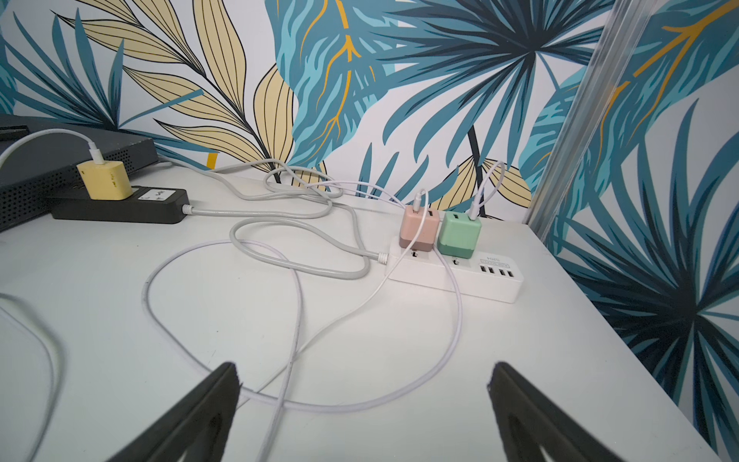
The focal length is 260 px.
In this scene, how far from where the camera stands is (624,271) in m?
0.345

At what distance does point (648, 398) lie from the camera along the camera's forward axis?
229 mm

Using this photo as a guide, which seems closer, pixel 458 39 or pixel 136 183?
pixel 458 39

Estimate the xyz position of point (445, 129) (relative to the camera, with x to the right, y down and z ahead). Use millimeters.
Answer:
(155, -174, 488)

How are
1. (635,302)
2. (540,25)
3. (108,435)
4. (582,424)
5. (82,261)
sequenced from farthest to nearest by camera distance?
(540,25)
(635,302)
(82,261)
(582,424)
(108,435)

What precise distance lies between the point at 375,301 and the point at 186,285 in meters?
0.205

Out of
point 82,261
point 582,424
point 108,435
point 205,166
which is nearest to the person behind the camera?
point 108,435

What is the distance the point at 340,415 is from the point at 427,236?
0.194 m

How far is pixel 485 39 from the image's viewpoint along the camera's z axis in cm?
42.2

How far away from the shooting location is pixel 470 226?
11.93 inches

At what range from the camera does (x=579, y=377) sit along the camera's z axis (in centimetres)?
24.0

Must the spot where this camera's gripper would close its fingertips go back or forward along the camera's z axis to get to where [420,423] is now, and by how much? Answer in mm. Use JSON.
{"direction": "forward", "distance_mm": 97}

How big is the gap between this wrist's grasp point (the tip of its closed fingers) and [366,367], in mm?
143

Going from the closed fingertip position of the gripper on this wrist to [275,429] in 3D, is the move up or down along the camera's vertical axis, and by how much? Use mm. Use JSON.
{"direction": "down", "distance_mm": 79}

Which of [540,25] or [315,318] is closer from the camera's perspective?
[315,318]

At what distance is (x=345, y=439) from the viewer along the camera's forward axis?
0.179 metres

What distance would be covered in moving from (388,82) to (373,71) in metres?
0.032

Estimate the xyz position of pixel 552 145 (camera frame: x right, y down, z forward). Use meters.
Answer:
(0.348, -0.142, 0.478)

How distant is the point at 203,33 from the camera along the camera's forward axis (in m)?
0.461

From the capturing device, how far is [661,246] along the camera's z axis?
0.302 m

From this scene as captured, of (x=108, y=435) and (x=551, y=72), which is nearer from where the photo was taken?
(x=108, y=435)

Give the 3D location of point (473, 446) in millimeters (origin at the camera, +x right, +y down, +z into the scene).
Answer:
(78, 145, 184)

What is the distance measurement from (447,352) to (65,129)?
0.712m

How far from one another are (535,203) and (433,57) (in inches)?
12.69

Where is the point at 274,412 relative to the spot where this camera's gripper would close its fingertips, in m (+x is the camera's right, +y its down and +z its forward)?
(-0.064, 0.072, 0.090)

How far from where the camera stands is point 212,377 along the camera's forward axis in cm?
8.4

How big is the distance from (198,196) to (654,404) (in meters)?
0.620
